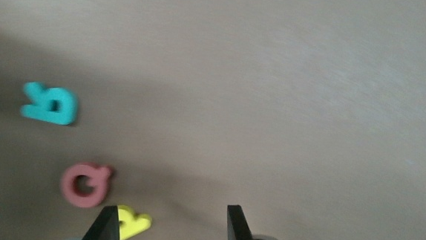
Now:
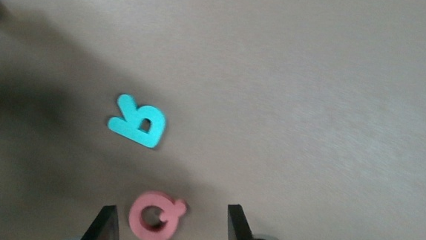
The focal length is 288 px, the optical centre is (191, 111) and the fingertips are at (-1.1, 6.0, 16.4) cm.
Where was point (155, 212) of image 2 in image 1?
[84, 180]
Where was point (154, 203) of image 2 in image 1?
[82, 172]
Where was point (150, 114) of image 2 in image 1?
[58, 95]
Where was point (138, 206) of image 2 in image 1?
[67, 177]
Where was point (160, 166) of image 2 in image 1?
[78, 139]
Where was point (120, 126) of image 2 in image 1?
[30, 111]
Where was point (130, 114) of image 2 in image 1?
[38, 98]
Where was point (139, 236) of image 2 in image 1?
[72, 202]
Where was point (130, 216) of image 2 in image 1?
[60, 187]
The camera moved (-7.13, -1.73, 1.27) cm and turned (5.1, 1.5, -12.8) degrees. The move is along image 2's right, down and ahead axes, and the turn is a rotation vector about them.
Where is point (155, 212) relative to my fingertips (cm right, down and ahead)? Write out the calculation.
Same point in image 1: (84, 180)
Lens distortion: small
With the camera's turn undone = (84, 180) rotated by (-5.1, -1.5, 12.8) degrees = (57, 181)
Shift in x = 57 - 155 = -98 px
Pixels from centre = 57 - 191 = -134 px
Depth = (focal length * move right - pixels from centre * move ahead) / shift = (288 * (-7.13) - (-134) * 1.27) / (-98) = (-2053.44 - (-170.18)) / (-98) = -1883.26 / (-98) = 19.2 cm
Right of the camera = (x - centre x) * depth / focal length = (155 - 191) * 19.2 / 288 = -2.4 cm
Down from the camera = (y - centre y) * depth / focal length = (212 - 111) * 19.2 / 288 = 6.7 cm
Offset = (right, down, depth) - fingertips = (-2.4, 6.7, 19.2) - (-1.1, 6.0, 16.4) = (-1.3, 0.7, 2.8) cm
Between the fingers? no
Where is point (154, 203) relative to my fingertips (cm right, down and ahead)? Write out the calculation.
Same point in image 1: (82, 172)
Lens distortion: small
With the camera's turn undone = (82, 172) rotated by (-5.1, -1.5, 12.8) degrees = (57, 172)
Shift in x = 57 - 154 = -97 px
Pixels from centre = 57 - 191 = -134 px
Depth = (focal length * move right - pixels from centre * move ahead) / shift = (288 * (-7.13) - (-134) * 1.27) / (-97) = (-2053.44 - (-170.18)) / (-97) = -1883.26 / (-97) = 19.4 cm
Right of the camera = (x - centre x) * depth / focal length = (154 - 191) * 19.4 / 288 = -2.5 cm
Down from the camera = (y - centre y) * depth / focal length = (203 - 111) * 19.4 / 288 = 6.2 cm
Offset = (right, down, depth) - fingertips = (-2.5, 6.2, 19.4) - (-1.1, 6.0, 16.4) = (-1.4, 0.2, 3.0) cm
Between the fingers? no
